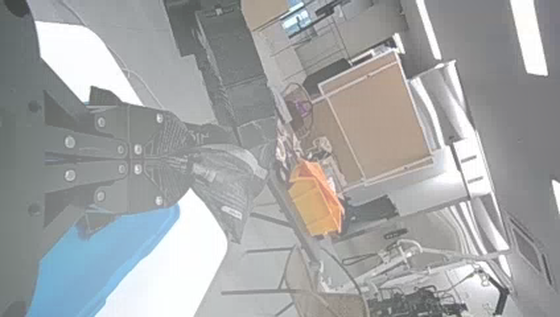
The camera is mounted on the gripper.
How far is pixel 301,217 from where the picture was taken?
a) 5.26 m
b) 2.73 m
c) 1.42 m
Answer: c
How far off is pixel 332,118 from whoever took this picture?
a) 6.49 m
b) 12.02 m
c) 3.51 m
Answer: c
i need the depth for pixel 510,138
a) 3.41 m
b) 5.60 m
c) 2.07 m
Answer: a
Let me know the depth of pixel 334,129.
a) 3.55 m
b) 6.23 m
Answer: a
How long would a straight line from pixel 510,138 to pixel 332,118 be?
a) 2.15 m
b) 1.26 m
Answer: a
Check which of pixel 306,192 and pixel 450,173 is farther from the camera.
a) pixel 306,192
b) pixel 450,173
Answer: b
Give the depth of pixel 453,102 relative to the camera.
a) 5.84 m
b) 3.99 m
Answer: b
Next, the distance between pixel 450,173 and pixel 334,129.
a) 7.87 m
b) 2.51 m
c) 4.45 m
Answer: b
